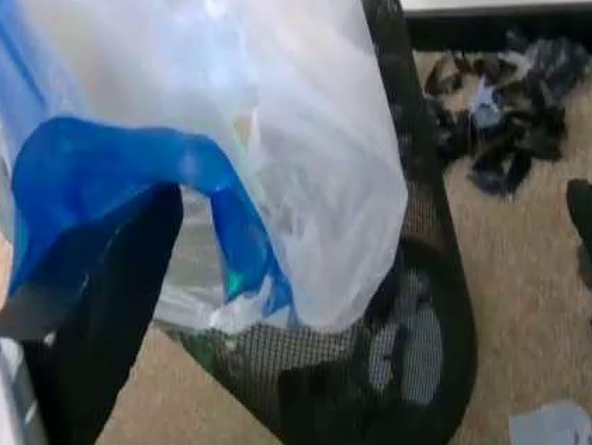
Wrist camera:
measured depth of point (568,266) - 38.0 cm.
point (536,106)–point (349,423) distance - 33.3 cm.
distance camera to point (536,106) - 47.4 cm.
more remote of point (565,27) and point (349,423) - Point (565,27).
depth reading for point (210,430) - 49.2 cm.
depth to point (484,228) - 44.6 cm.
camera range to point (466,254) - 44.2 cm.
